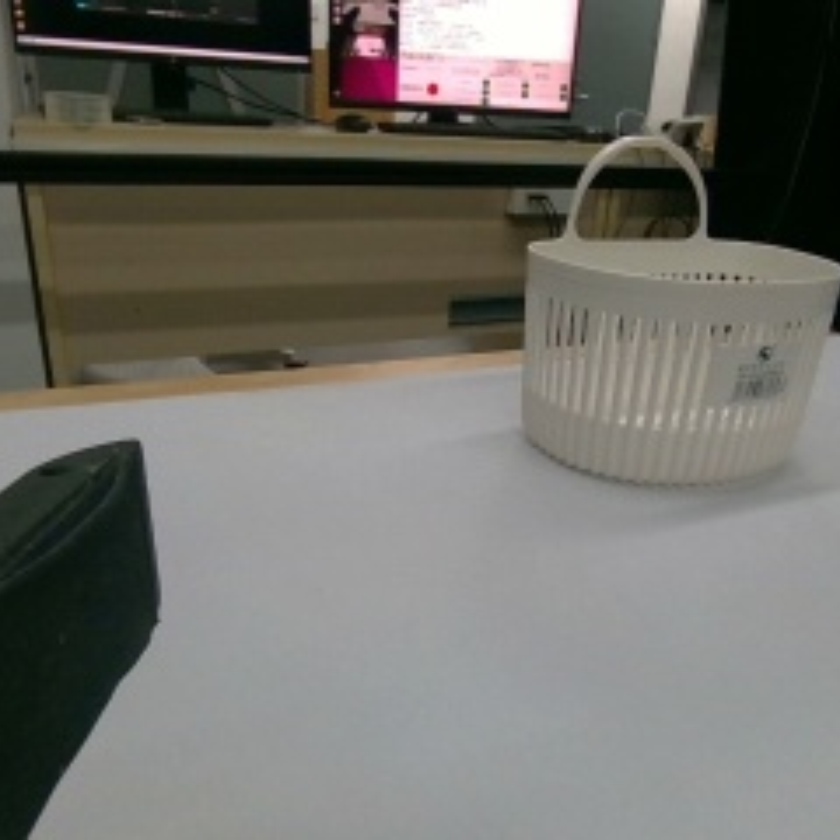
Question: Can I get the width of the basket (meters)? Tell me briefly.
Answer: Edge to edge, the basket spans 0.143 m.

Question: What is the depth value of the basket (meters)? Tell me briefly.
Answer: The camera sees the basket at a depth of 0.329 m.

